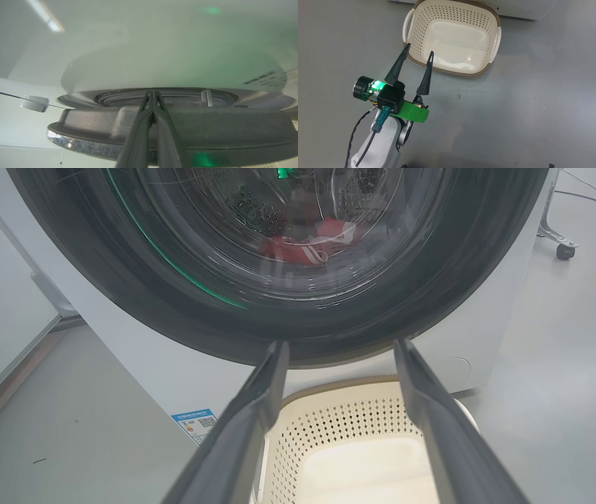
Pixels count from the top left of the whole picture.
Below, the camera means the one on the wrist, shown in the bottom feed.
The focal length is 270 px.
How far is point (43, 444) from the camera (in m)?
0.430
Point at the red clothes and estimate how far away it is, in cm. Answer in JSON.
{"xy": [309, 246], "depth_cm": 35.9}
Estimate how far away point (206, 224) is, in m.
0.320
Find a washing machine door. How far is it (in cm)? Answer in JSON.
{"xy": [480, 272], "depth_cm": 31.5}
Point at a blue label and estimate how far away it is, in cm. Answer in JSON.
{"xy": [196, 423], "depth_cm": 45.9}
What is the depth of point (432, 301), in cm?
33.4
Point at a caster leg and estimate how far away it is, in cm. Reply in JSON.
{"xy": [563, 251], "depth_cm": 91.1}
